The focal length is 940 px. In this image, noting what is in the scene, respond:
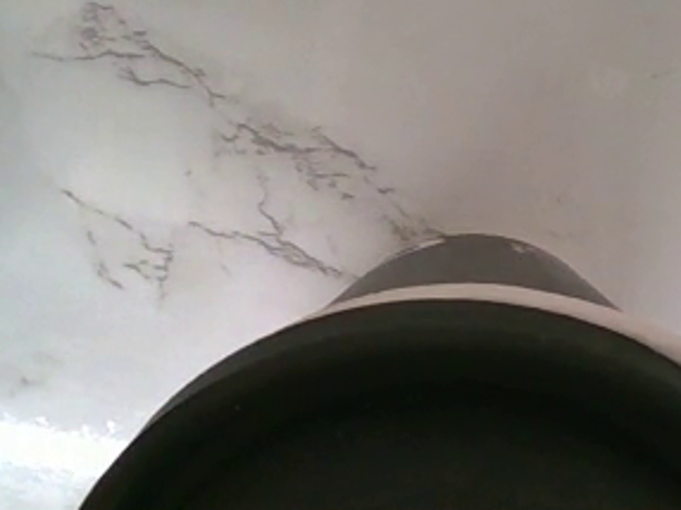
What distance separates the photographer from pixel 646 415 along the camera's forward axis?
0.270 ft

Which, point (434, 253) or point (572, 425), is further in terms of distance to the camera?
point (434, 253)

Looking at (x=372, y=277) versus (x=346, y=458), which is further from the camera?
(x=372, y=277)

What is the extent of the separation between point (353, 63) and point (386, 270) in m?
0.043

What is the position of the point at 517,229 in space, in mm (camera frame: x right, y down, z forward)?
(38, -5, 198)

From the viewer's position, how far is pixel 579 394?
0.083 m

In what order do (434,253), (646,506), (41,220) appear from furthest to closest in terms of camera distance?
1. (41,220)
2. (434,253)
3. (646,506)

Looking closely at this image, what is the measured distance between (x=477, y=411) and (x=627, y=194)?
4.85 inches

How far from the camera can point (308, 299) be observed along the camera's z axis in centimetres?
20.7

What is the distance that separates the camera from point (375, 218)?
0.662 feet

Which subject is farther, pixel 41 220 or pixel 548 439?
pixel 41 220

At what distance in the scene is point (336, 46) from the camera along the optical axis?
0.196m

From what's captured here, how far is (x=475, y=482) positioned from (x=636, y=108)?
0.445ft

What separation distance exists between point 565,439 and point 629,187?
0.123m

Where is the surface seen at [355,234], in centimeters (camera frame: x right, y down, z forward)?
(0.4, -0.4, 20.3)

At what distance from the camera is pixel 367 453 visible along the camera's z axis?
0.261ft

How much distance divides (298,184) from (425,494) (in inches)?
5.31

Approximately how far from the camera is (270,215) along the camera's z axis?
0.672ft

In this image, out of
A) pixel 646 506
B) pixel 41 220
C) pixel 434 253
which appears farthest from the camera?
pixel 41 220

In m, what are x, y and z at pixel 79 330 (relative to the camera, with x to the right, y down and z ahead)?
(-0.058, 0.017, 0.216)

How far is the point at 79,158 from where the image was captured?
0.682ft

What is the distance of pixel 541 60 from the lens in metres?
0.191

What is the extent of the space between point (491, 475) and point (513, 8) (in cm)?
13.5
